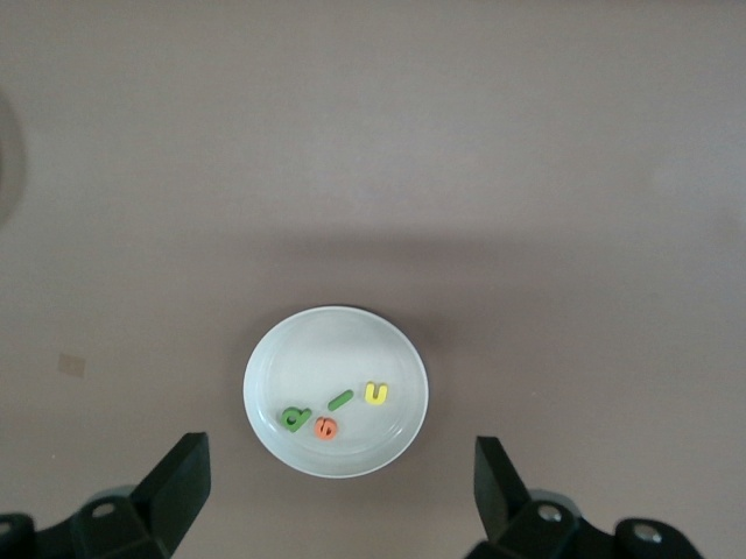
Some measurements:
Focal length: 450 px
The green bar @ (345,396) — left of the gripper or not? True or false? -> true
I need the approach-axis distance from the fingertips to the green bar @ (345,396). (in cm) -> 33.1
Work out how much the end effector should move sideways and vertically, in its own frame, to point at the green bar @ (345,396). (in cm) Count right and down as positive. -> (-2.0, 10.8)
